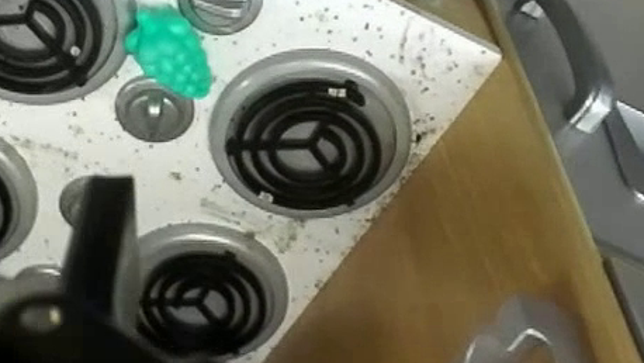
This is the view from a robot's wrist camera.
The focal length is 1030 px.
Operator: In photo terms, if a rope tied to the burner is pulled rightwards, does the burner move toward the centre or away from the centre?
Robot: toward the centre
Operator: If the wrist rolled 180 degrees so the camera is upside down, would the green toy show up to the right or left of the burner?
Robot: left
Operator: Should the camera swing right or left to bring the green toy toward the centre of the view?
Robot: left
